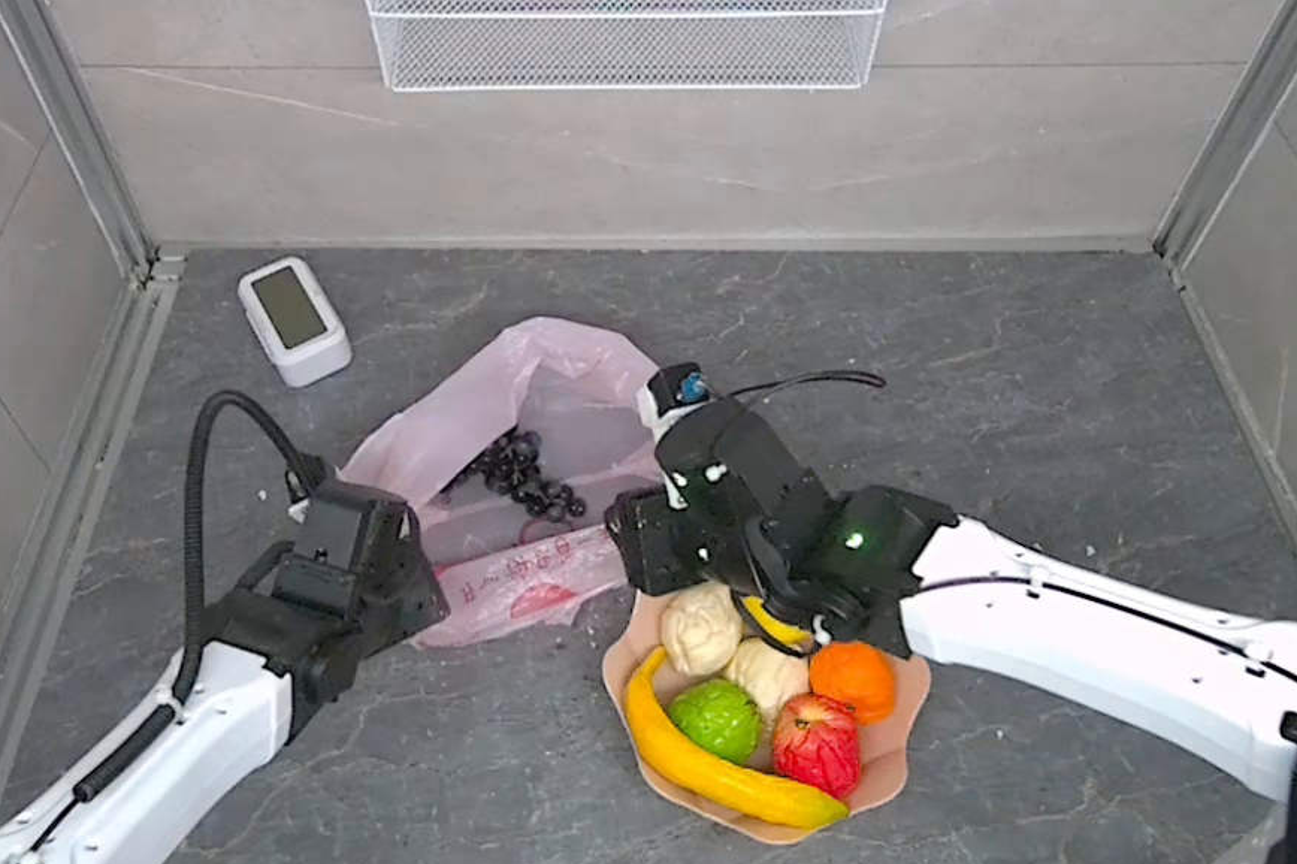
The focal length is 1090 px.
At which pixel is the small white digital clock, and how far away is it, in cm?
(287, 308), 112.5 cm
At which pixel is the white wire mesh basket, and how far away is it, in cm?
(449, 5), 90.1 cm
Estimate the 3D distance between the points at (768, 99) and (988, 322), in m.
0.340
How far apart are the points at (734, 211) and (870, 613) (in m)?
0.723
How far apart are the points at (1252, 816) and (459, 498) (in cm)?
69.8
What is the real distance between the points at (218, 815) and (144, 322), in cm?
56.6
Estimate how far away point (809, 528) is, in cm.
61.0
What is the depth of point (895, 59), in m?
1.076
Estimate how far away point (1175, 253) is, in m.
1.256
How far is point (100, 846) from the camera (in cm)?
46.3
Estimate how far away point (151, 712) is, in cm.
53.5
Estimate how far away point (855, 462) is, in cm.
105.5
